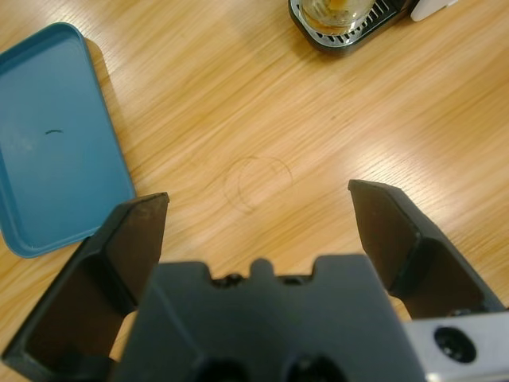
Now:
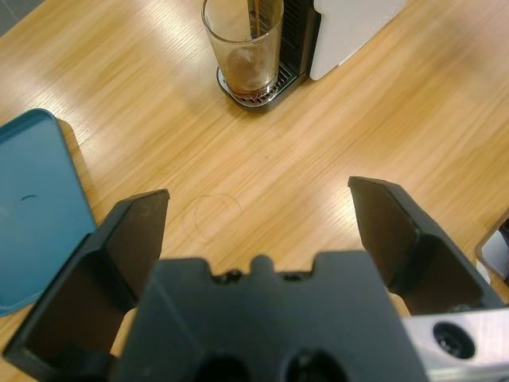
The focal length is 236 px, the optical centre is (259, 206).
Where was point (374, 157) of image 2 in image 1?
[468, 137]
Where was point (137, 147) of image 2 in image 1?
[177, 85]
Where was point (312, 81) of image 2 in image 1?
[411, 22]
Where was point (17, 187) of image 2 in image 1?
[41, 118]
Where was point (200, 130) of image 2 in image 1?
[255, 71]
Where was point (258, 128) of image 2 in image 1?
[328, 78]
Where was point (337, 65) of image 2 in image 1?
[446, 6]
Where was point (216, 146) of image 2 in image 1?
[273, 95]
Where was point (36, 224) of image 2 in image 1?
[62, 164]
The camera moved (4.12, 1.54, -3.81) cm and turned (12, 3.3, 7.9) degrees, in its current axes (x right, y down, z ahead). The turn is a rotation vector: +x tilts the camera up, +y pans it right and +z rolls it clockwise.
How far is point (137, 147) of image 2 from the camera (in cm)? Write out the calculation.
Match in image 1: (177, 85)
Lens distortion: small
With the camera's turn undone = (177, 85) rotated by (-12, -3.3, -7.9) degrees = (156, 152)
Shift in x = 156 - 137 = 19 px
Pixels from centre = 156 - 259 = -103 px
Depth = (focal length * move right - pixels from centre * move ahead) / shift = (236 * 4.12 - (-103) * (-3.81)) / 19 = (972.32 - 392.43) / 19 = 579.89 / 19 = 30.5 cm
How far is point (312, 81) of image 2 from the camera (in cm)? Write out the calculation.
Match in image 1: (411, 22)
Lens distortion: small
With the camera's turn undone = (411, 22) rotated by (-12, -3.3, -7.9) degrees = (356, 80)
Shift in x = 356 - 312 = 44 px
Pixels from centre = 356 - 259 = 97 px
Depth = (focal length * move right - pixels from centre * move ahead) / shift = (236 * 4.12 - 97 * (-3.81)) / 44 = (972.32 - (-369.57)) / 44 = 1341.89 / 44 = 30.5 cm
